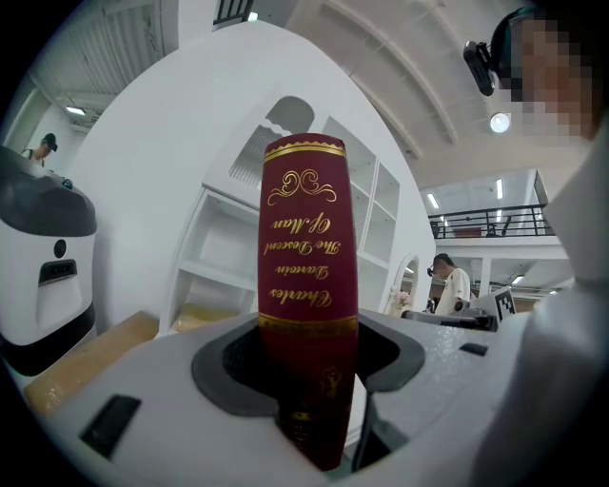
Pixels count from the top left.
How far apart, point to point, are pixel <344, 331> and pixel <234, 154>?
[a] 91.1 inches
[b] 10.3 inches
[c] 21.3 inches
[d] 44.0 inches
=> [c] 21.3 inches
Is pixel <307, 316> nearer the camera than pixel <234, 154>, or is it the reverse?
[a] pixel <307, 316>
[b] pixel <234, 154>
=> [a] pixel <307, 316>
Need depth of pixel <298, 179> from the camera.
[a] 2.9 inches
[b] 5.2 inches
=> [a] 2.9 inches
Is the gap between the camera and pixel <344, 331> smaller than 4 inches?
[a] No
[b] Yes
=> [b] Yes
